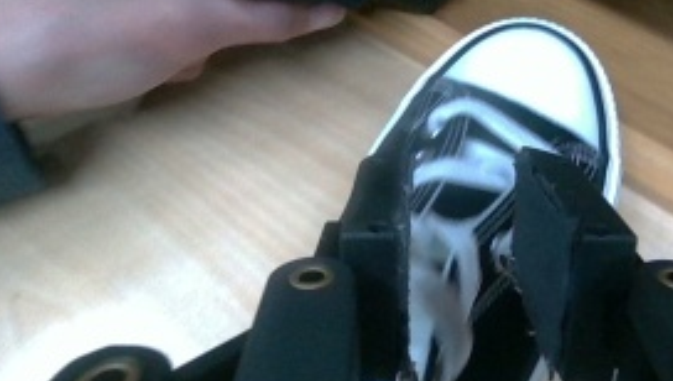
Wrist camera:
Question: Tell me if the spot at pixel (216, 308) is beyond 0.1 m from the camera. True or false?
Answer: True.

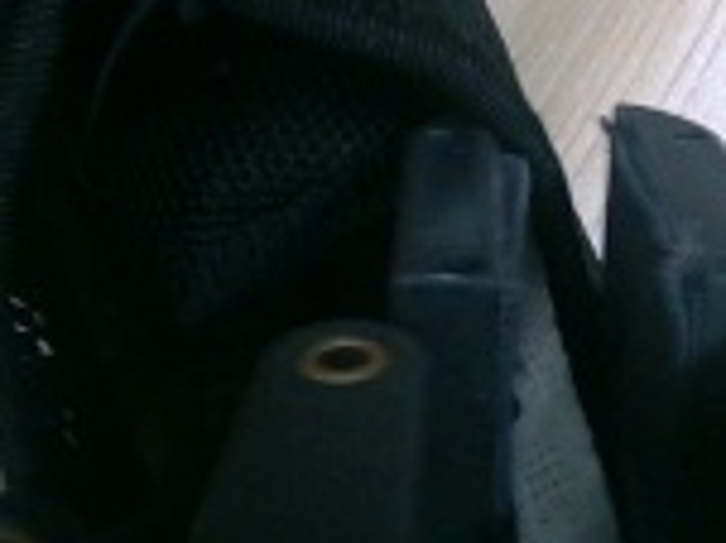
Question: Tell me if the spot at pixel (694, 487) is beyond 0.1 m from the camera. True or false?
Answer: False.

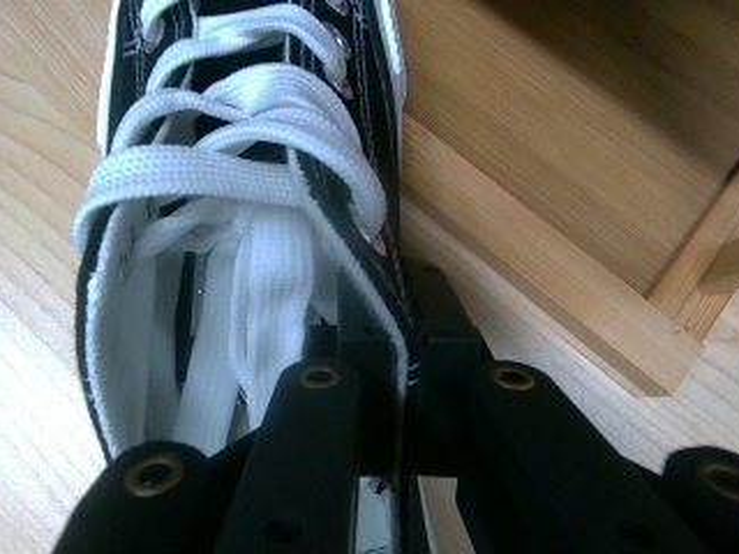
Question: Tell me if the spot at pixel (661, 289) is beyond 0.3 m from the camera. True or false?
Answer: False.

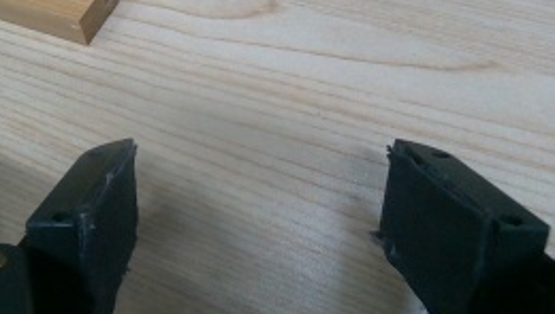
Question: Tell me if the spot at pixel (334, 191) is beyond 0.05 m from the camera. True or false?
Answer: True.

